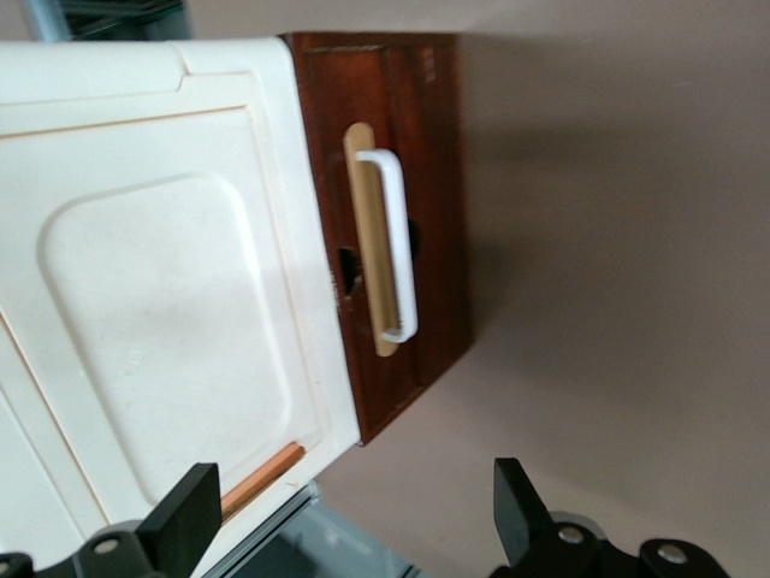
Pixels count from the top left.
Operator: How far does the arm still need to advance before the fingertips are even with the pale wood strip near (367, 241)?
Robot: 24.6 cm
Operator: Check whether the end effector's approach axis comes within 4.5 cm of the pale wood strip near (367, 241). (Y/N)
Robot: N
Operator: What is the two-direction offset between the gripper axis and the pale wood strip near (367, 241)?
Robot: left 0.4 cm, up 5.9 cm
